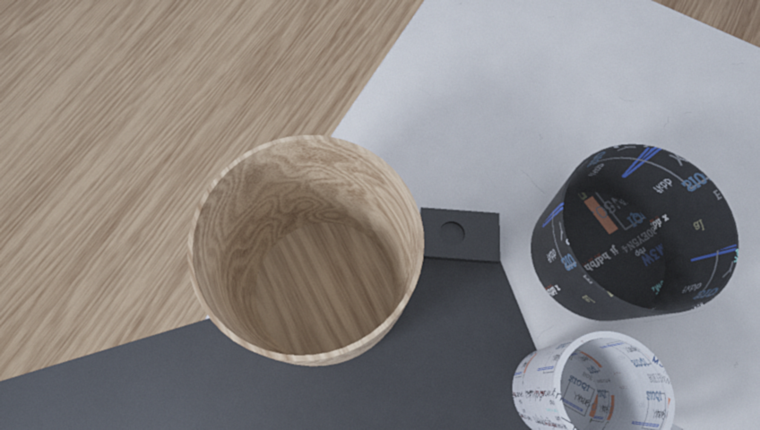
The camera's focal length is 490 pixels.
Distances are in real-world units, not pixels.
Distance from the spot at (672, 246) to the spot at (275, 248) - 13.1 inches
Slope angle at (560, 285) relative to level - 86°
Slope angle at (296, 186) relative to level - 88°
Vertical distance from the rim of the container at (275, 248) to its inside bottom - 5.4 inches
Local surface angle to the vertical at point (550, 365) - 0°
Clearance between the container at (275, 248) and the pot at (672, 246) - 4.2 inches
